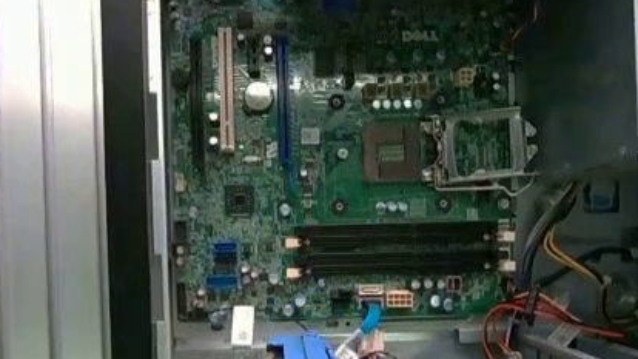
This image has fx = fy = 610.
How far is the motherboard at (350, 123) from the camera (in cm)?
44.0
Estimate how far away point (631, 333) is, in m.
0.43
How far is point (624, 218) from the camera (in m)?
0.45
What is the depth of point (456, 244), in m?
0.44
